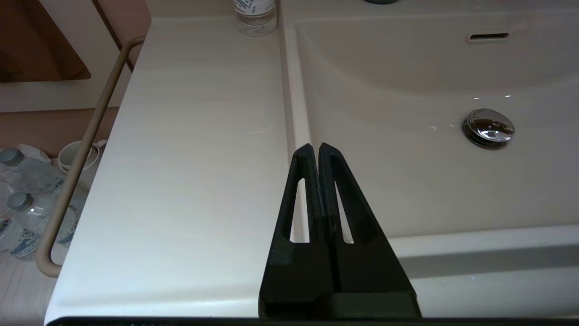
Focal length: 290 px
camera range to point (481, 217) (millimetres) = 377
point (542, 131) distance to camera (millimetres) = 467
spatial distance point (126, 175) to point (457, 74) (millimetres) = 516
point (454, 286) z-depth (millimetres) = 266
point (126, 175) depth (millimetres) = 315
